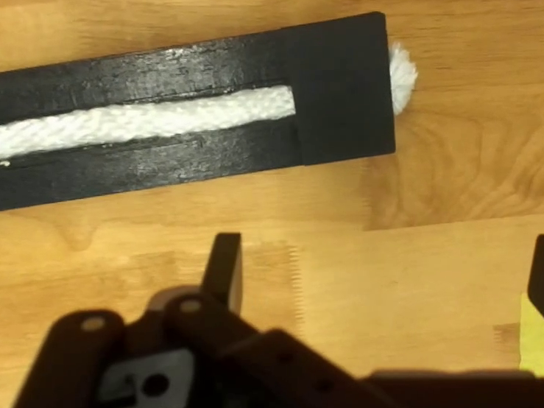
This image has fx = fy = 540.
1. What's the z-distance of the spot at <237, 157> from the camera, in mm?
276 millimeters
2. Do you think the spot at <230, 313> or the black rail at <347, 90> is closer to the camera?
the spot at <230, 313>
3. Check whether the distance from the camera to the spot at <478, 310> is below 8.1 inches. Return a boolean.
false
